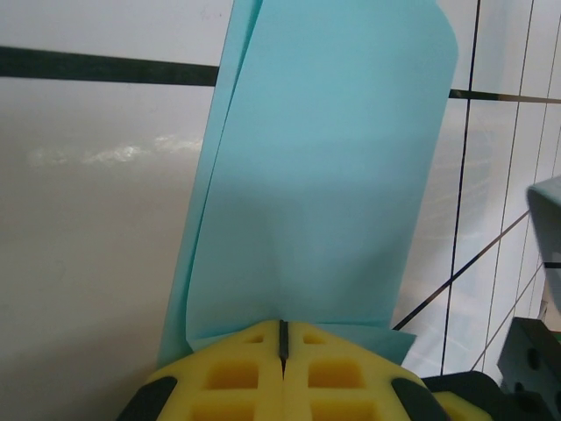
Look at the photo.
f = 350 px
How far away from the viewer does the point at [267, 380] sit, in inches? 2.5 in.
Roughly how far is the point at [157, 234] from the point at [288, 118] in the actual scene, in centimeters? 4.3 cm.
